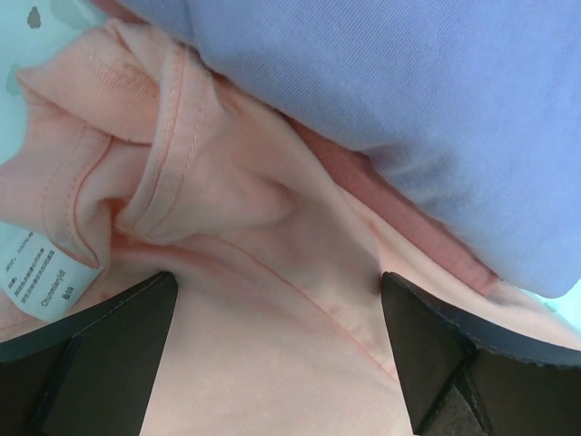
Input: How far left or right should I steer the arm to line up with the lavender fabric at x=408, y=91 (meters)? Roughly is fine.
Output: Right 0.04 metres
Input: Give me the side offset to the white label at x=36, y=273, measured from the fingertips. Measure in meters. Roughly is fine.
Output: Left 0.08 metres
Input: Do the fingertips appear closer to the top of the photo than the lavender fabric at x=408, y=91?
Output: No
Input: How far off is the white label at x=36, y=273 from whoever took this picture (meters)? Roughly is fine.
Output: About 0.12 metres
